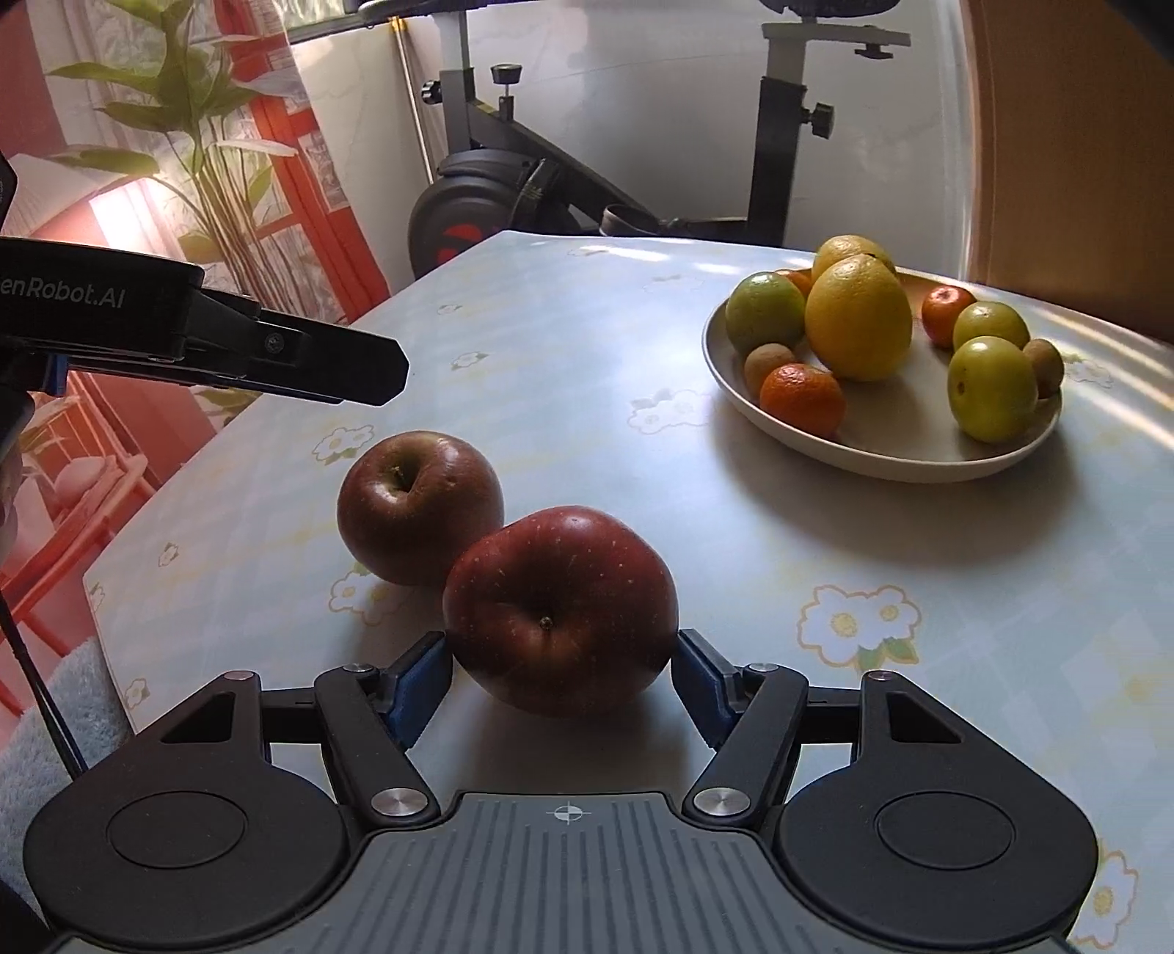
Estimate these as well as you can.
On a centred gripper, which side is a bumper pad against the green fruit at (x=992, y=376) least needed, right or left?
left
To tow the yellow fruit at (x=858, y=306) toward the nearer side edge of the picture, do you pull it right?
yes
